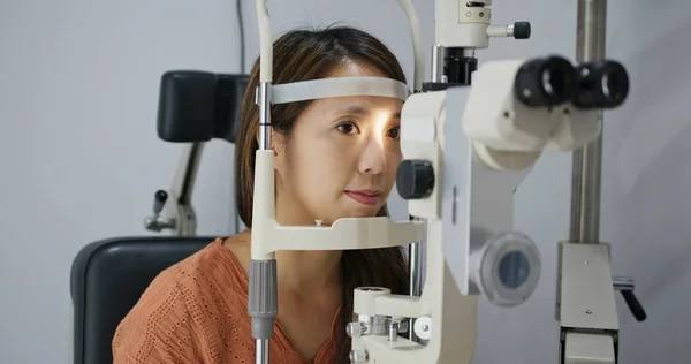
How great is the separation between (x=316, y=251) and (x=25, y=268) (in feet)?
3.95

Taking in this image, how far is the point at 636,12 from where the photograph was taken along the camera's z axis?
1735mm

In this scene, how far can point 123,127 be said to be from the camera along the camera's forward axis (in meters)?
2.25

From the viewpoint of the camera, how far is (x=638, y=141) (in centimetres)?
175

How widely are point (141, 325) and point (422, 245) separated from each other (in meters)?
0.48

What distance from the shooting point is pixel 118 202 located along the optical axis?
2270 millimetres

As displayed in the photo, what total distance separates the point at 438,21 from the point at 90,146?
1451 millimetres

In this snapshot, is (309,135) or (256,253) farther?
(309,135)

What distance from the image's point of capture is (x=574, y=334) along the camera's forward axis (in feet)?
4.35

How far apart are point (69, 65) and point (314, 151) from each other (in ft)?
4.12

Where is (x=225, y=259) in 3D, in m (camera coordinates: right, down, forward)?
(-0.20, 0.13, 1.38)

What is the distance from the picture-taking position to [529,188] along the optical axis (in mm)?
1880

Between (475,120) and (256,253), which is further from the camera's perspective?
(256,253)

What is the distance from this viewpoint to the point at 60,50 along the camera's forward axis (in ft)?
7.34

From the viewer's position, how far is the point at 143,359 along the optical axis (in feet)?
4.08

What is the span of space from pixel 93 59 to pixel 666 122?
4.74 ft

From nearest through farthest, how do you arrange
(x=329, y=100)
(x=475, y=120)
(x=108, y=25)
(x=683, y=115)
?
(x=475, y=120) < (x=329, y=100) < (x=683, y=115) < (x=108, y=25)

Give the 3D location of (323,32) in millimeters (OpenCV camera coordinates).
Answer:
(-36, -236, 1326)

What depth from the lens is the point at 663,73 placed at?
1.72 m

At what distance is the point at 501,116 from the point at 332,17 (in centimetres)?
144

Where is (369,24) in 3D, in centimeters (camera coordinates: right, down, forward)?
(6, -38, 204)

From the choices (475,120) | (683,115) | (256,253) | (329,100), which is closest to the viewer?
(475,120)

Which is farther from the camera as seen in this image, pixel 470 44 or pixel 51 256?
pixel 51 256
